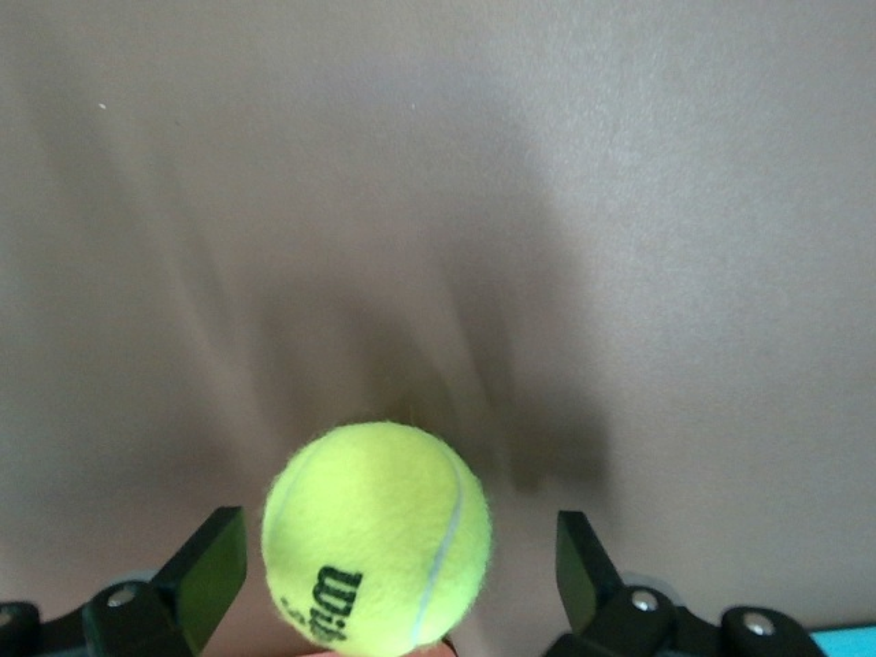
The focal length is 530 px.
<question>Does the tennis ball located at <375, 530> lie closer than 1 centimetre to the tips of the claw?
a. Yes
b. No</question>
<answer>b</answer>
